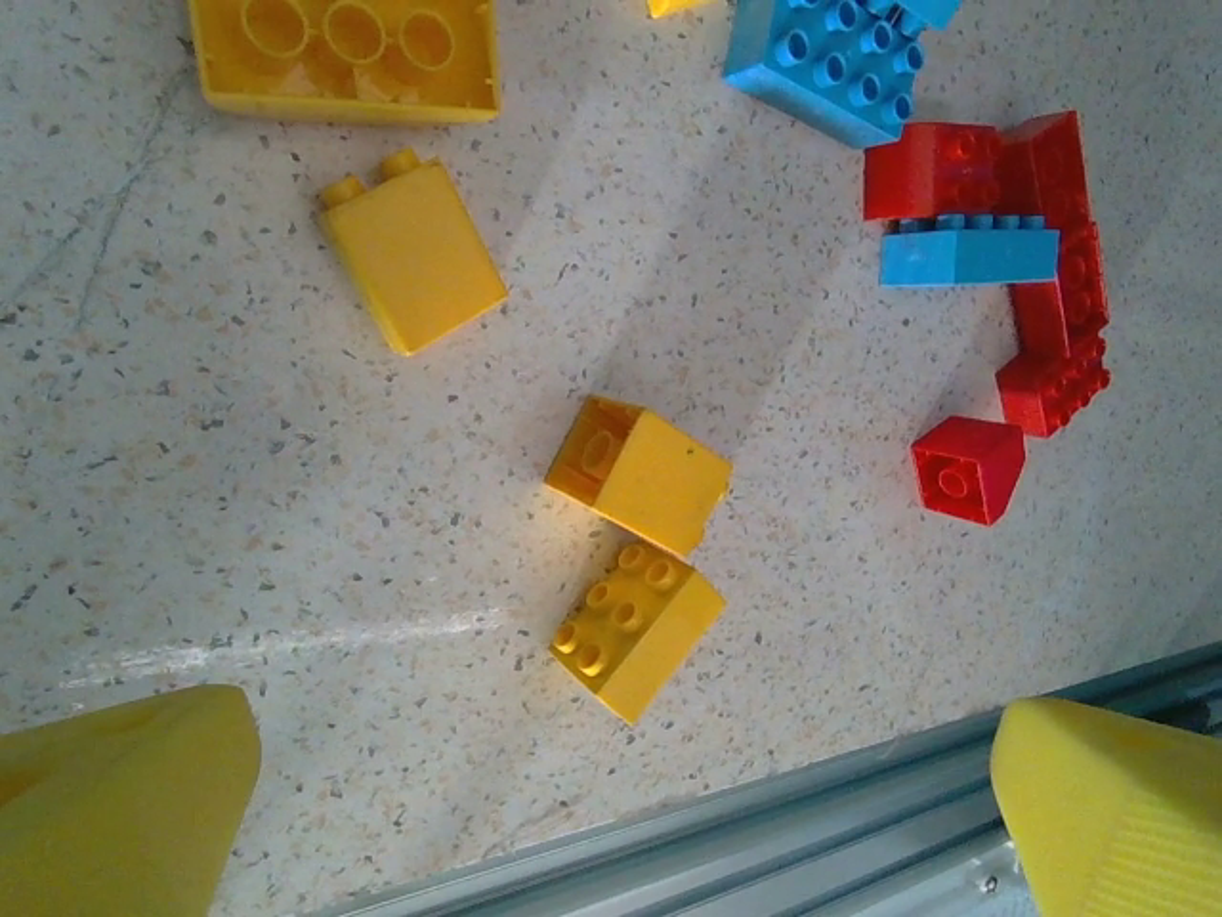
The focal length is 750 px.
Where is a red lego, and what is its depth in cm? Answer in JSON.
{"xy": [969, 459], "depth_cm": 28.9}
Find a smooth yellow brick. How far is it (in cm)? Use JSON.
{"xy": [638, 621], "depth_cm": 21.9}
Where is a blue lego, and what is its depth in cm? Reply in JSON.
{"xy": [957, 249], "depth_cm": 25.5}
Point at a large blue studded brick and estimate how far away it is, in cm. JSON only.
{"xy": [829, 62], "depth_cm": 22.6}
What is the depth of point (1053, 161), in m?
0.29
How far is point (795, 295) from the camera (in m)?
0.26
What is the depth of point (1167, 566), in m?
0.46
